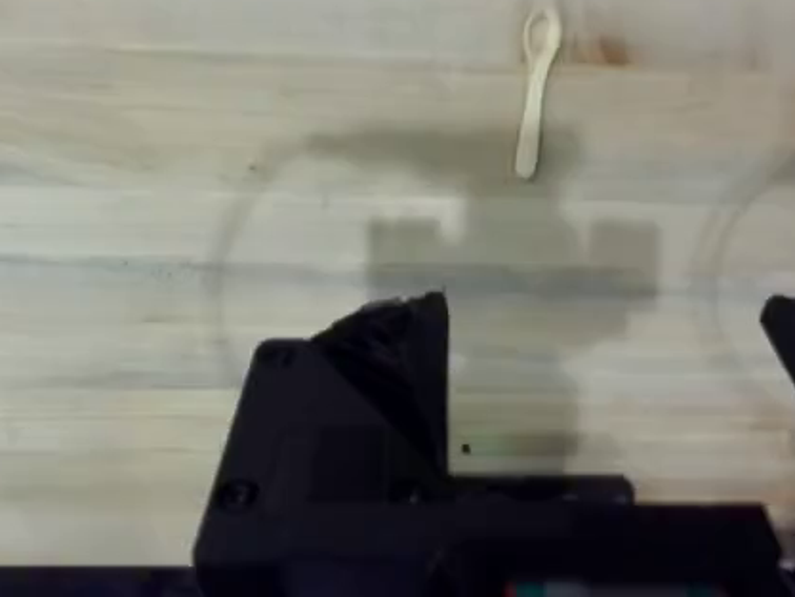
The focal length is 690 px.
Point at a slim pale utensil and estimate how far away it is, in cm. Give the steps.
Location: (542, 27)
Endpoints: (533, 177), (544, 9)
Apparent size = sqrt((544 - 533)^2 + (177 - 9)^2) = 168 px
True size: about 11.0 cm
Distance from the camera = focal length * true size / apparent size = 690 * 11.0 / 168 = 45.2 cm
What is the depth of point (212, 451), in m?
0.484
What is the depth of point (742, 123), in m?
0.469
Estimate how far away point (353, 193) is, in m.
0.467
